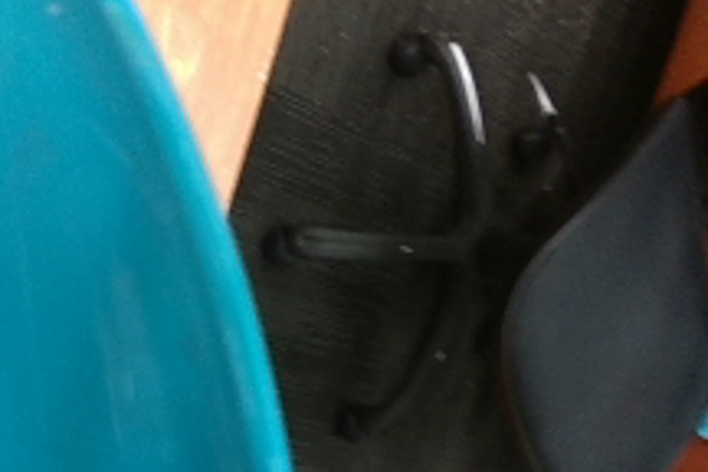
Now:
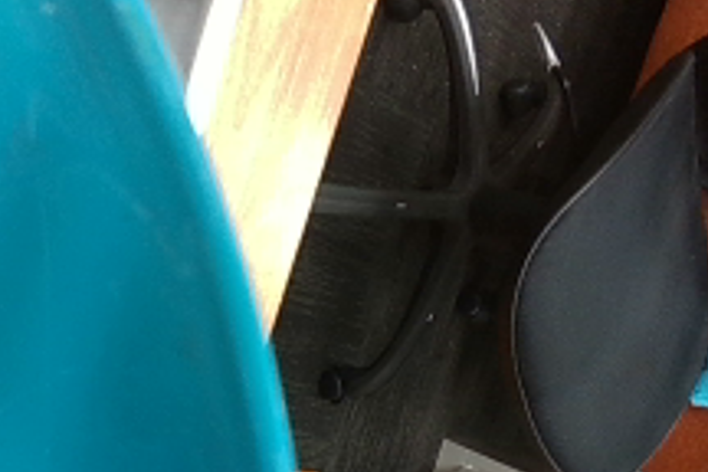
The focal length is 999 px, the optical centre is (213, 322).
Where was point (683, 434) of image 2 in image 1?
[693, 466]
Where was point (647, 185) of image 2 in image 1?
[637, 224]
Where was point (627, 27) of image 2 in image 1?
[637, 76]
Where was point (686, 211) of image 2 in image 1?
[682, 249]
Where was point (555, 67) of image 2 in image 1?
[551, 115]
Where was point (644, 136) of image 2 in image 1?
[630, 177]
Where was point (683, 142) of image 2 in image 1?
[674, 183]
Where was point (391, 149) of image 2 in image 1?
[401, 194]
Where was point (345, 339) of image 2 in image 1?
[360, 376]
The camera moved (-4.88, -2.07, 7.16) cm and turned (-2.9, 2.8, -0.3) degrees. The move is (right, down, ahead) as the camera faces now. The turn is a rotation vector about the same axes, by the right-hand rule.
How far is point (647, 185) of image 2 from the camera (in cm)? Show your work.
Match in image 1: (637, 224)
Lens distortion: small
Without the rotation = (637, 224) rotated by (2.9, -2.8, 0.3) degrees = (584, 177)
Shift in x = 584 − 647 = -63 px
Pixels from centre = 584 − 213 = 371 px
Depth = (focal length × move right − pixels from centre × move ahead) ÷ shift = (999 × (-4.88) − 371 × 7.16) ÷ (-63) = (-4875.12 − 2656.36) ÷ (-63) = -7531.48 ÷ (-63) = 119.5 cm
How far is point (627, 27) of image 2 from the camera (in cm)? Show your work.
Match in image 1: (637, 76)
Lens distortion: small
Without the rotation = (637, 76) rotated by (2.9, -2.8, 0.3) degrees = (587, 29)
Shift in x = 587 − 627 = -40 px
Pixels from centre = 587 − 213 = 374 px
Depth = (focal length × move right − pixels from centre × move ahead) ÷ shift = (999 × (-4.88) − 374 × 7.16) ÷ (-40) = (-4875.12 − 2677.84) ÷ (-40) = -7552.96 ÷ (-40) = 188.8 cm
